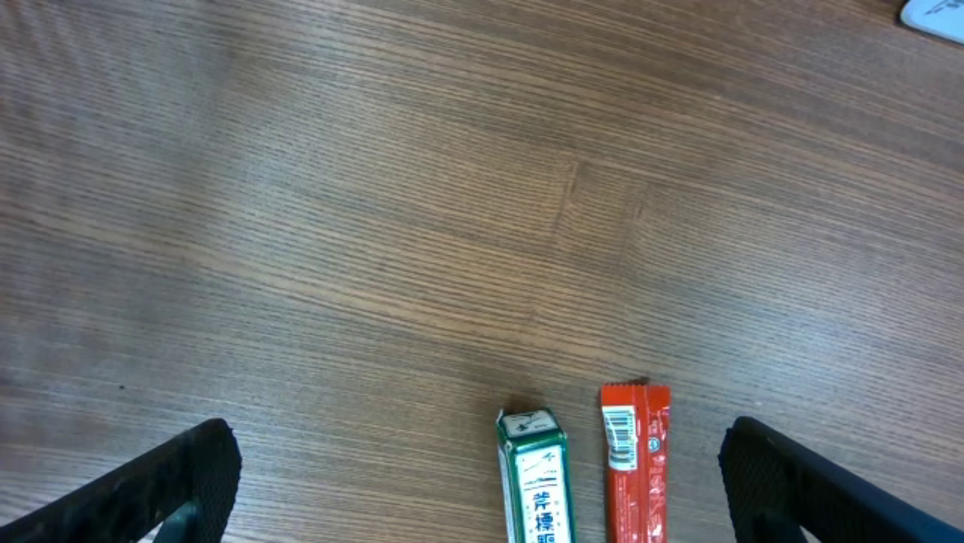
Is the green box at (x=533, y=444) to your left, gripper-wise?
no
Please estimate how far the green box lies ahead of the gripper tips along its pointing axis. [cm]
9.4 centimetres
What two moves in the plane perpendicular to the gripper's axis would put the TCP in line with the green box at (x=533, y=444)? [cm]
right 2.4 centimetres, down 9.5 centimetres
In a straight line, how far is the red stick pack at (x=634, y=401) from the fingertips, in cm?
17.3 centimetres
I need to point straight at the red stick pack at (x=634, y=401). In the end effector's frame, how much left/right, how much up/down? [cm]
right 7.7 centimetres, down 9.5 centimetres
